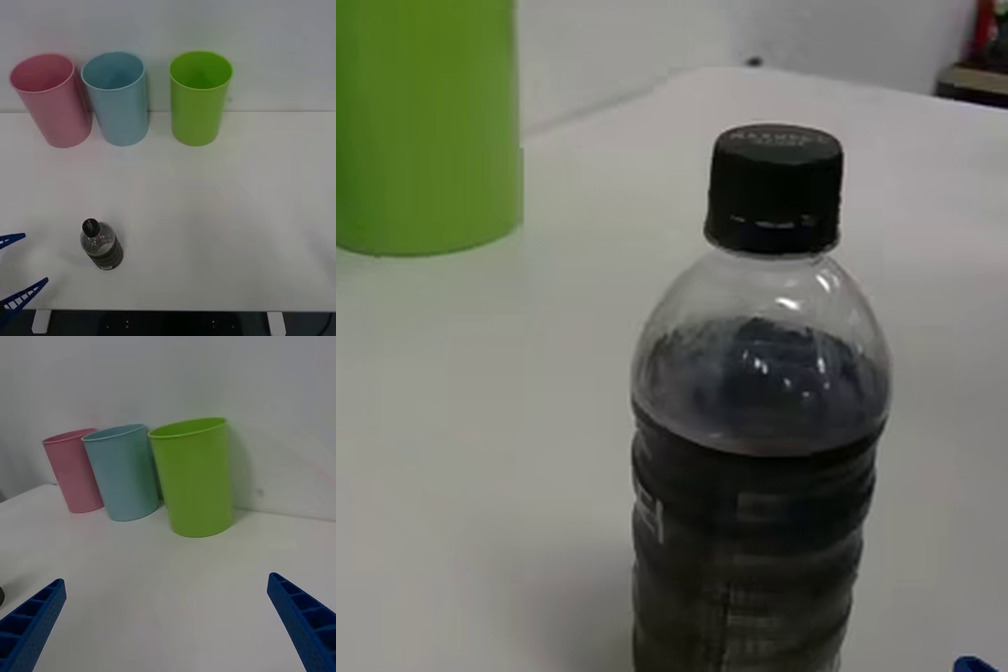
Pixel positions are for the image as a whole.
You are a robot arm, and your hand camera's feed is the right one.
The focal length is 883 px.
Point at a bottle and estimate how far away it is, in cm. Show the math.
Position in the image: (753, 465)
Edges: (632, 438), (879, 438)
Span in pixels = 879 - 632 = 247 px
True span ≈ 6.4 cm
Depth = focal length × true span / span in pixels = 883 × 6.4 / 247 = 22.9 cm
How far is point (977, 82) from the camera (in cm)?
159.9
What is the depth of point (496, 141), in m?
0.585
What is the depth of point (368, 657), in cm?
30.9
